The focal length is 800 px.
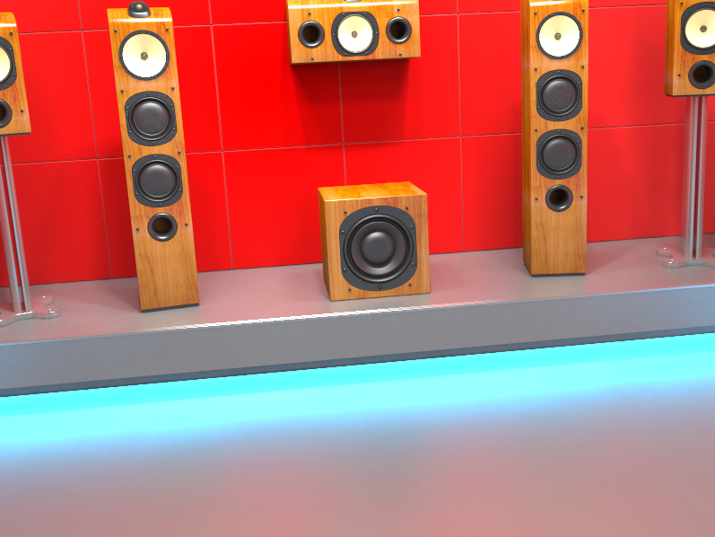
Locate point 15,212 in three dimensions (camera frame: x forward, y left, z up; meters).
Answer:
(2.73, 1.17, 0.19)

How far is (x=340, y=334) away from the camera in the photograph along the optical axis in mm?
2658

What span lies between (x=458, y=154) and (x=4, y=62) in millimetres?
1773

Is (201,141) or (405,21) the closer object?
(405,21)

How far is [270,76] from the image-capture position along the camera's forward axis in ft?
10.5

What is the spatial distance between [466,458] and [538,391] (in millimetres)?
522

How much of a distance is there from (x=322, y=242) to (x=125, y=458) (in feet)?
3.68

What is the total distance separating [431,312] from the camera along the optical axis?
2677 mm

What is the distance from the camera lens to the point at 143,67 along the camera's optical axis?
2.64 m

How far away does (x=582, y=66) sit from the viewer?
279 centimetres

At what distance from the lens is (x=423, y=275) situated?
283 centimetres

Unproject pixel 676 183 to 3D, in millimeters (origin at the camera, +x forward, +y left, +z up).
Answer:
(3506, -1414, 376)

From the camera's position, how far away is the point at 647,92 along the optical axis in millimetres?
3396

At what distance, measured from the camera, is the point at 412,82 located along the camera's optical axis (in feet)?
10.7

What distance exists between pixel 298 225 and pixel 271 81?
61 centimetres

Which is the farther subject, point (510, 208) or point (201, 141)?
point (510, 208)

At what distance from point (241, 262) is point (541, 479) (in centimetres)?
174

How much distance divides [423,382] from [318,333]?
40 centimetres

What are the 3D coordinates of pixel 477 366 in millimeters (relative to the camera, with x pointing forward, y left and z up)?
(2812, -424, -346)

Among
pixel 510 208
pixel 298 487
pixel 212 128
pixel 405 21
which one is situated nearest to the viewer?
pixel 298 487

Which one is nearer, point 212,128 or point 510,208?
point 212,128

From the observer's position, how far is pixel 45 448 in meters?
2.36

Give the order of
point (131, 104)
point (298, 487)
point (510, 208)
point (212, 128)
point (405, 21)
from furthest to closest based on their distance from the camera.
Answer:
point (510, 208)
point (212, 128)
point (405, 21)
point (131, 104)
point (298, 487)
